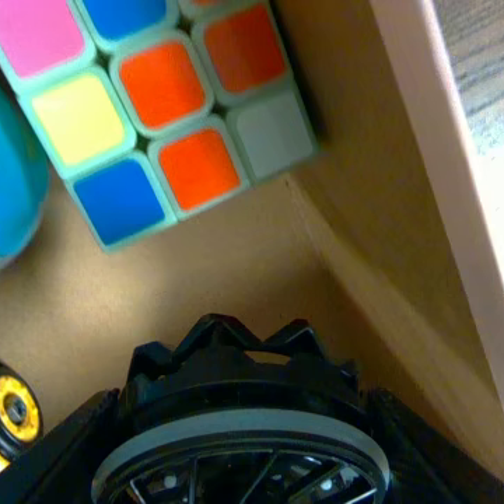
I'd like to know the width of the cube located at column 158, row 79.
1.8 cm

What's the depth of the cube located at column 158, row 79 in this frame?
9.3 cm

